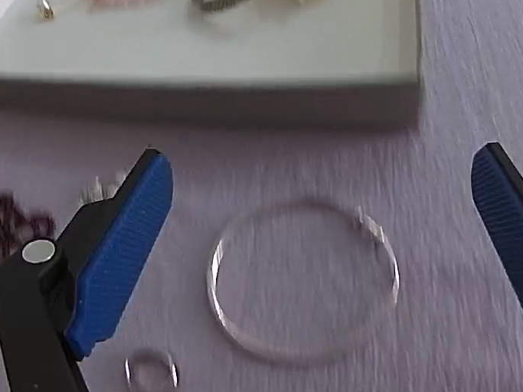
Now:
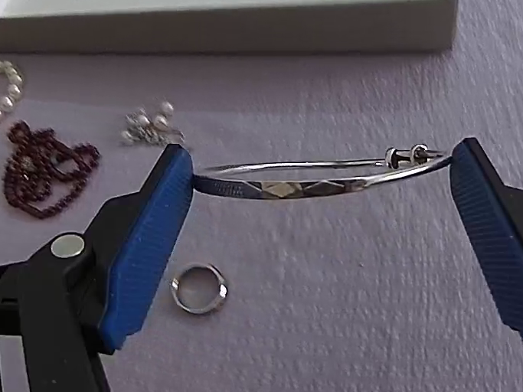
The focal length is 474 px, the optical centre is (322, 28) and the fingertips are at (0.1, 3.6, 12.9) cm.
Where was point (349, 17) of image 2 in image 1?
[306, 98]
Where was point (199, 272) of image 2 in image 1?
[149, 359]
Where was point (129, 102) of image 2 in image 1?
[85, 170]
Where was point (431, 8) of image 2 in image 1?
[392, 91]
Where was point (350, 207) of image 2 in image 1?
[301, 299]
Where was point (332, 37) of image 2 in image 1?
[290, 116]
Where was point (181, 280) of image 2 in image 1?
[132, 363]
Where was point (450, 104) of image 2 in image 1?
[414, 190]
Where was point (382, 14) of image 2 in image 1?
[341, 97]
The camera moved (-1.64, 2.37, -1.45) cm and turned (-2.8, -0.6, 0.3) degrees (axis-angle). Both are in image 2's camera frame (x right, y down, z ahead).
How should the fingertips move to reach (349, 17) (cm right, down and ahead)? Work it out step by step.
Same point in image 1: (306, 98)
Lens distortion: small
Corrected for the turn = (306, 98) rotated by (2.8, 0.6, -0.3) degrees = (311, 75)
Parallax in y = 75 - 17 = 58 px
Pixels from centre = 75 - 28 = 47 px
Depth = (focal length · move down - pixels from centre · move ahead) / parallax = (474 · 2.37 - 47 · (-1.45)) / 58 = (1123.38 - (-68.15)) / 58 = 1191.53 / 58 = 20.5 cm
Right of the camera = (x - centre x) · depth / focal length = (349 - 322) · 20.5 / 474 = 1.2 cm
Down from the camera = (y - centre y) · depth / focal length = (17 - 28) · 20.5 / 474 = -0.5 cm
Offset = (right, down, depth) - fingertips = (1.2, -0.5, 20.5) - (0.1, 3.6, 12.9) = (1.1, -4.1, 7.6) cm
Is that point where the fingertips would close? no
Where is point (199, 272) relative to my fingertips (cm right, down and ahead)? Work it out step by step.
Same point in image 1: (149, 359)
Lens distortion: too large to triangulate
Depth by eye ≈ 16.2 cm
Right of the camera ≈ -4.8 cm
Down from the camera ≈ 9.5 cm
Offset = (right, down, depth) - fingertips = (-4.8, 9.5, 16.2) - (0.1, 3.6, 12.9) = (-4.9, 5.9, 3.3) cm
Is that point where the fingertips would close? no
